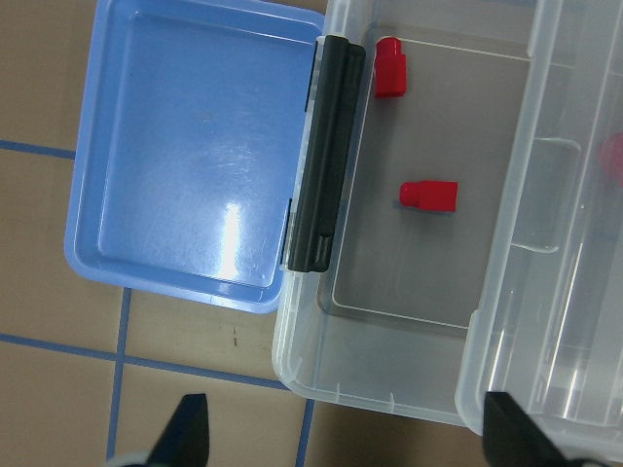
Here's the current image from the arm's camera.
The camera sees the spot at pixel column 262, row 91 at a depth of 20.2 inches.
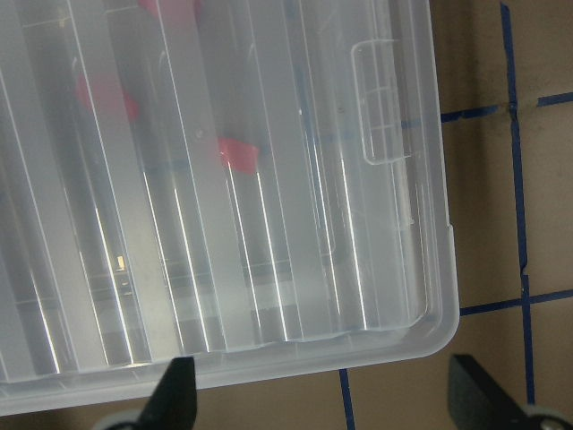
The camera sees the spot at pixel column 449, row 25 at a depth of 18.0 inches.
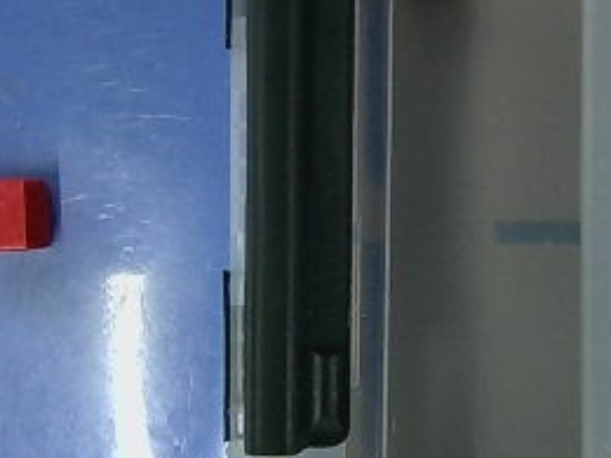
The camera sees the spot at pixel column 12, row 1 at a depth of 20.1 inches.
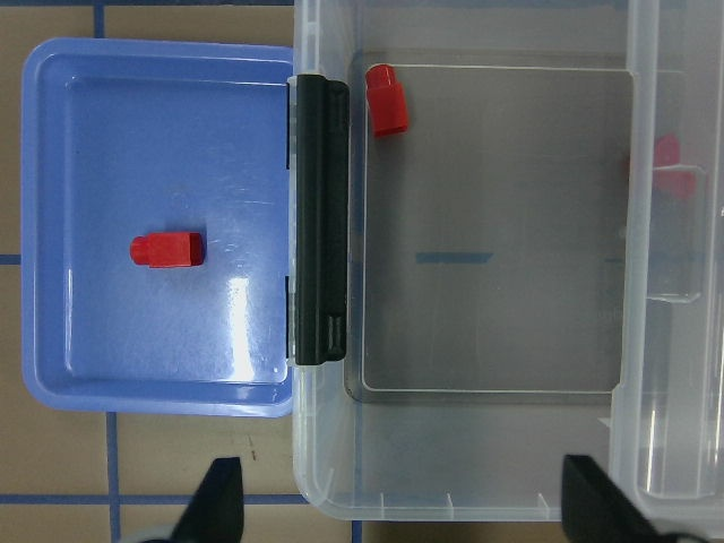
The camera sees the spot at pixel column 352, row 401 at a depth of 19.9 inches.
